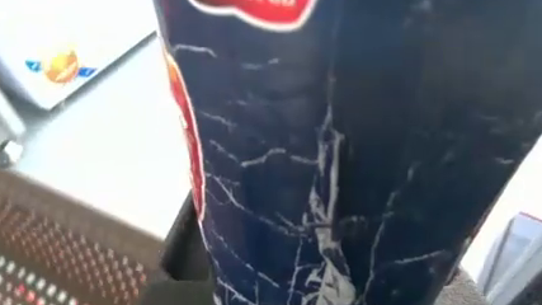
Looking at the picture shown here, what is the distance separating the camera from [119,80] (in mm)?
1731

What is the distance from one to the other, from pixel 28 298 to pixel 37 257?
0.032 metres

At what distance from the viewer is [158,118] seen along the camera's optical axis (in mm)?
1570

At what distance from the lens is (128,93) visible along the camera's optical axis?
1672mm

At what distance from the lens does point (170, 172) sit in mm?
1392

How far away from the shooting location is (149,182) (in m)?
1.363

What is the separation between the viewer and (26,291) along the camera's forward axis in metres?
0.290

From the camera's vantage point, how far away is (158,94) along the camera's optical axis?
166.2 cm

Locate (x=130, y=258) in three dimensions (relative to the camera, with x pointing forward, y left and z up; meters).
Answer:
(0.234, 0.080, -0.061)

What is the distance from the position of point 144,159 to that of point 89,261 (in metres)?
1.219

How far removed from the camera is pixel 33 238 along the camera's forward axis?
0.273 m

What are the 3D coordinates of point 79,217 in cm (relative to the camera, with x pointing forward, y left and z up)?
(25.2, 11.7, -4.0)
